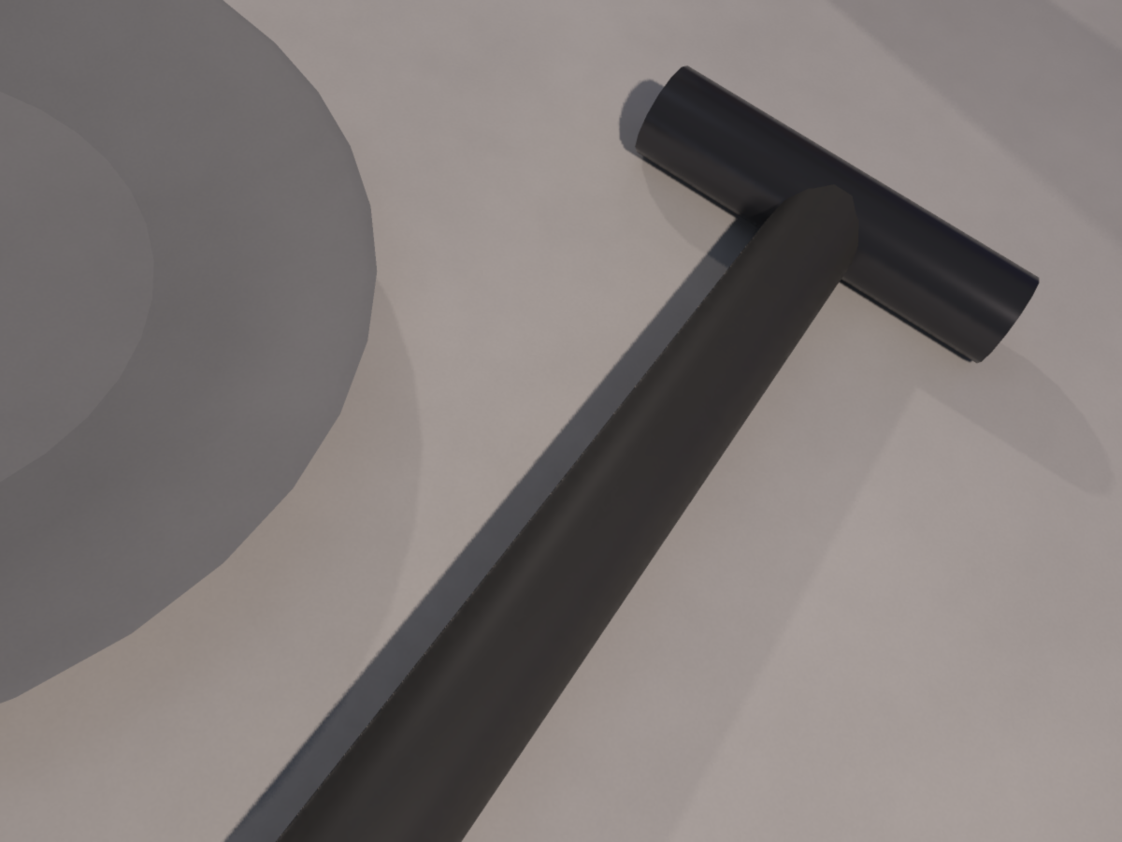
Find the difference in distance from the camera, the spot at pixel (381,167) versus the hammer at (654,454). Report lengths in mm. Answer: about 63 millimeters
what is distance of the spot at pixel (37,593) to the camera
Report lengths in mm. Answer: about 193 millimeters
Of the spot at pixel (33,412) and the spot at pixel (807,477), is the latter farther from the camera? Answer: yes
The spot at pixel (299,226) is how far from the camera? Report lengths in mm. Answer: about 253 millimeters
I'd like the distance from the camera to the spot at pixel (140,557). Report lengths in mm. Answer: about 199 millimeters
What's the camera depth reading for the spot at pixel (717,187)? Report lengths in mm. Answer: about 301 millimeters
